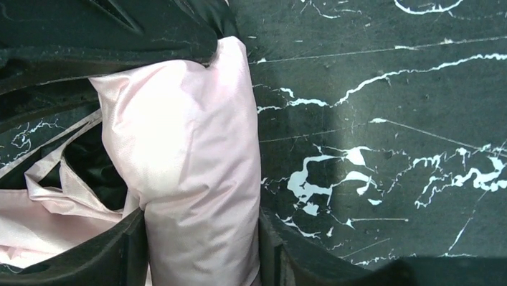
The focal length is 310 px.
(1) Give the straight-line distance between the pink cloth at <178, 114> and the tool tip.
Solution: Distance from the claw tips to the pink cloth at <178, 114> is estimated at 5.8 cm.
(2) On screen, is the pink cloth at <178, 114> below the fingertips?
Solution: No.
